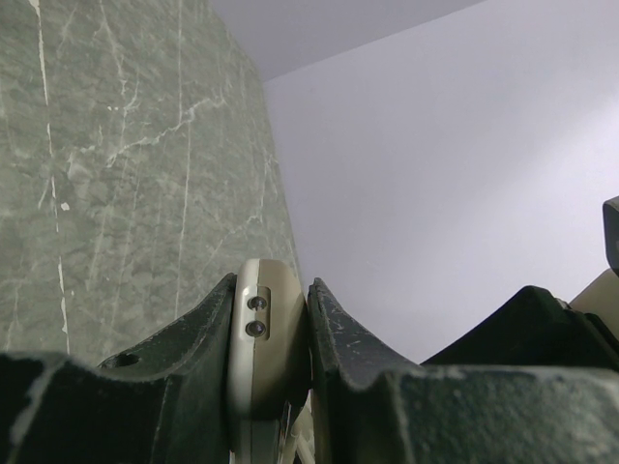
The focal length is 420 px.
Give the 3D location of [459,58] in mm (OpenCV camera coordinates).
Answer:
(310, -358, 871)

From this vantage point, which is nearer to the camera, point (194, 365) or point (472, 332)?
point (194, 365)

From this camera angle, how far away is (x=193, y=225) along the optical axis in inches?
18.19

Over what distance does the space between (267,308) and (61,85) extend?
300 mm

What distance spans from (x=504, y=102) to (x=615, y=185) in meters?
0.25

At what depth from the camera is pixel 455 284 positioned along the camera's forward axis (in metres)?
0.80

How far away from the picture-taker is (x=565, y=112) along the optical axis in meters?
0.80

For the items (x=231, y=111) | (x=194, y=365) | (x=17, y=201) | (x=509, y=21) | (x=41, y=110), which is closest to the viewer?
(x=194, y=365)

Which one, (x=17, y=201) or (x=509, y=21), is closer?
(x=17, y=201)

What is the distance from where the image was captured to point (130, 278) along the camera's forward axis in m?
0.33

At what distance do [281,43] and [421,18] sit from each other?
300mm

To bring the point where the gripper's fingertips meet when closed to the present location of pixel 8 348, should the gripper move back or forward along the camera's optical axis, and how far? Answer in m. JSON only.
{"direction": "forward", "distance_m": 0.070}

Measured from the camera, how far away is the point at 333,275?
2.822 feet

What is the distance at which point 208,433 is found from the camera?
0.265 ft

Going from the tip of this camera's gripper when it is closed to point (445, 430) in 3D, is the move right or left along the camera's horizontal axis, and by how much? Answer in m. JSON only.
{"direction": "right", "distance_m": 0.022}

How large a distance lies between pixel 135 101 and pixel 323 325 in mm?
389

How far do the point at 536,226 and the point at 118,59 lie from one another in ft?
2.40

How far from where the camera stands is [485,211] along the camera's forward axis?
0.81 metres

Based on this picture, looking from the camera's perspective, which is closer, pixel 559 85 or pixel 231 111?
pixel 231 111

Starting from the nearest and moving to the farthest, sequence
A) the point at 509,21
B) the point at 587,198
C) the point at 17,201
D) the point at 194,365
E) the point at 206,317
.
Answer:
1. the point at 194,365
2. the point at 206,317
3. the point at 17,201
4. the point at 587,198
5. the point at 509,21

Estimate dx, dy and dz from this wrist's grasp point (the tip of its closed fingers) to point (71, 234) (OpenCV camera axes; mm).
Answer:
(-155, -17, 135)

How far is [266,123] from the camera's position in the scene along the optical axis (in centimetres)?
88.6

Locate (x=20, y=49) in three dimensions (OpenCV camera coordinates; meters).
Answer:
(-0.202, -0.127, 0.282)

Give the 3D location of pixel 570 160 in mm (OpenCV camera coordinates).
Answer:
(483, -132, 786)

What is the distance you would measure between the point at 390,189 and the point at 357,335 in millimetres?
791

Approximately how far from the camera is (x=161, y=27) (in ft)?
1.67

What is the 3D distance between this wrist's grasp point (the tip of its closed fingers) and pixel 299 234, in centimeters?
74.4
